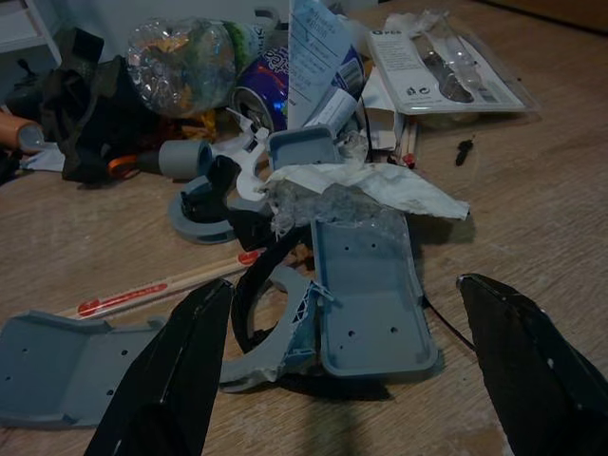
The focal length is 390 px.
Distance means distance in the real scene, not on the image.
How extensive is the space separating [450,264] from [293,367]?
10.2 centimetres

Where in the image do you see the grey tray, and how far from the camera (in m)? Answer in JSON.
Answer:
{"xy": [370, 295], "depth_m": 0.195}

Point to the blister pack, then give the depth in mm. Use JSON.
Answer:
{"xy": [446, 66], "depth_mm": 342}

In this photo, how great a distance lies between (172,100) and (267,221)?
11.8 centimetres

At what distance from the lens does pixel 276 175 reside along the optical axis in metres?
0.21

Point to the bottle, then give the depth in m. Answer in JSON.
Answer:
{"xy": [181, 62], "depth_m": 0.263}

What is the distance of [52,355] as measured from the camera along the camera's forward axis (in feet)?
0.62

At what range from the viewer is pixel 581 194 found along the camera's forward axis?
234mm

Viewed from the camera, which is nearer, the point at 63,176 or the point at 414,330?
the point at 414,330

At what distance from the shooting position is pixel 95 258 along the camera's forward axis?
0.25 metres

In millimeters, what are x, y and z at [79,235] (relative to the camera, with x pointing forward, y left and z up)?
(272, 161, -5)

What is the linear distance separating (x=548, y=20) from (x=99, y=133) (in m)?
0.51

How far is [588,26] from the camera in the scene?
41.4cm

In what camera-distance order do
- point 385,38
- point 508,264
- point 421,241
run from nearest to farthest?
point 508,264 < point 421,241 < point 385,38

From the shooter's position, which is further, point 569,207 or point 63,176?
point 63,176

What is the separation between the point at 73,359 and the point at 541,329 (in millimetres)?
205

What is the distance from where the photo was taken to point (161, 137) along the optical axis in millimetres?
340

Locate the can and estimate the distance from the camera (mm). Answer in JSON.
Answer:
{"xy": [271, 90], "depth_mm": 291}

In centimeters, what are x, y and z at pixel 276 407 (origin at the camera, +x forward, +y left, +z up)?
(16.3, 1.3, -7.6)

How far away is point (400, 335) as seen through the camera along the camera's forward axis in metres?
0.18

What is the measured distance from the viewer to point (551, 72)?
0.36 metres

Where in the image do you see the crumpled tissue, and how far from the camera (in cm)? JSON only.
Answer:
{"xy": [380, 185], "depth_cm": 21.5}
